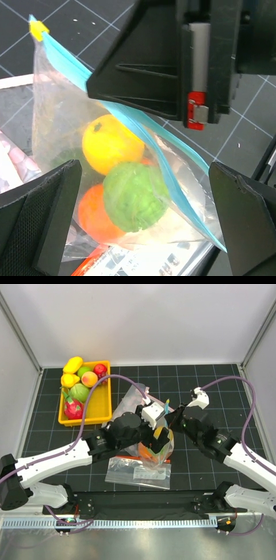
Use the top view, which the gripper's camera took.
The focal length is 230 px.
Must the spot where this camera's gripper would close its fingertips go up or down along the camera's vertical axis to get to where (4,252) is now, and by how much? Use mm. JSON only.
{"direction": "down", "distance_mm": 17}

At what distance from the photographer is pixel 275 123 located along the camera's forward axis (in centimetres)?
42.0

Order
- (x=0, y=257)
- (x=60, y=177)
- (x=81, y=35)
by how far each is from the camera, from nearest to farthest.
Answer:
1. (x=0, y=257)
2. (x=60, y=177)
3. (x=81, y=35)

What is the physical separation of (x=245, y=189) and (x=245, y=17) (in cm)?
6.9

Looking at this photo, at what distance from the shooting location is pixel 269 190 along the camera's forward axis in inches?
3.56

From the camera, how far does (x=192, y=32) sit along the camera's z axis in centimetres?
8.8

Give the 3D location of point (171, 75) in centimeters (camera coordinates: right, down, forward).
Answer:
(1.8, -3.4, 12.3)

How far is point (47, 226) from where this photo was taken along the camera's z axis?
10.1 centimetres

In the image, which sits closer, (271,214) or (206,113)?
(271,214)

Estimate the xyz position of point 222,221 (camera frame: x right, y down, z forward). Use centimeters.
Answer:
(4.7, 4.7, 12.3)

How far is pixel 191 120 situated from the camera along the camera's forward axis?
106mm

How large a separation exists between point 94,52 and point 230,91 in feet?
1.322

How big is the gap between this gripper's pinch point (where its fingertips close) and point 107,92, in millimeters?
57

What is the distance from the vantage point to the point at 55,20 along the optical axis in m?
0.464

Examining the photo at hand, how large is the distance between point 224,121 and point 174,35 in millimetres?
336

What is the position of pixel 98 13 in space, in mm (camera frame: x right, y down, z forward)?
(-82, -261, 475)

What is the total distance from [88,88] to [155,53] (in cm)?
6.1

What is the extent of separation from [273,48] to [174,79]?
0.052m

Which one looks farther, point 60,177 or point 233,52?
point 60,177

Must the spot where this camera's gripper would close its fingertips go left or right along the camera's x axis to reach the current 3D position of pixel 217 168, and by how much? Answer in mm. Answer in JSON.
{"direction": "right", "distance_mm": 42}

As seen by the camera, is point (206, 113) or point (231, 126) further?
point (231, 126)

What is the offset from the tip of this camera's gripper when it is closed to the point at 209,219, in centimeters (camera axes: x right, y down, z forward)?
(11.1, 11.2, 20.8)

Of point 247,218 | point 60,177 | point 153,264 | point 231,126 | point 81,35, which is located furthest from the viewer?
point 81,35

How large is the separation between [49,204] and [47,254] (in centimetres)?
2.2

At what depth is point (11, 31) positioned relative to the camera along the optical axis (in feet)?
1.478

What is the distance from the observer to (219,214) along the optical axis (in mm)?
126

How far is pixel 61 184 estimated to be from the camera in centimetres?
11.8
